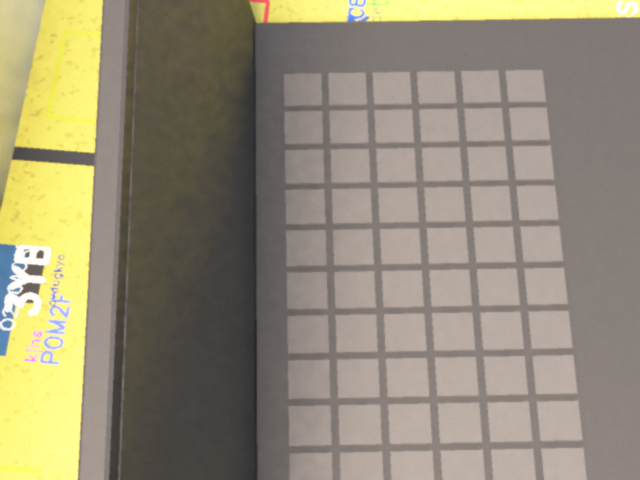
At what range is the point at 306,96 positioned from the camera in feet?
2.14

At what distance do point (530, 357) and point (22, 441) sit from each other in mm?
200

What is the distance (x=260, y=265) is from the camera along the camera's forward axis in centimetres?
61.5

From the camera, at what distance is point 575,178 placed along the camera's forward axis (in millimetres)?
634

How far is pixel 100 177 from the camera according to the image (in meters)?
0.41

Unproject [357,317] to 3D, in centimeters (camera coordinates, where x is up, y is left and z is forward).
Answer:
(-3.1, -1.5, 60.3)

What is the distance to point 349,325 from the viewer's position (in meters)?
0.60

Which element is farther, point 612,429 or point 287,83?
point 287,83

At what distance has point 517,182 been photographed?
2.078ft

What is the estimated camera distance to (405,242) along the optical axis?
2.031ft

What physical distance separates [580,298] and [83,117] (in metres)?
0.23

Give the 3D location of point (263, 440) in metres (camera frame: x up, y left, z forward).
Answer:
(-0.076, 0.021, 0.580)

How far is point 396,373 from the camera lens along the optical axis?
59.2 cm

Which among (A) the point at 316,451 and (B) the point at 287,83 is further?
(B) the point at 287,83

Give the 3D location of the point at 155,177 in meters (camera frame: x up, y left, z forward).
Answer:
(0.018, 0.048, 0.449)

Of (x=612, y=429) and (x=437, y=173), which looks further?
(x=437, y=173)

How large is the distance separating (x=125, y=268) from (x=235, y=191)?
0.577 feet

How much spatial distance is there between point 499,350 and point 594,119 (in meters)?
0.12

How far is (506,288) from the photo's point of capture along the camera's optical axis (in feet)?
2.00

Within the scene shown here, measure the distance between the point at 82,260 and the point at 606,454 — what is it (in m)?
0.22

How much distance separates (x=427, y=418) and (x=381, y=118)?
13.5 centimetres
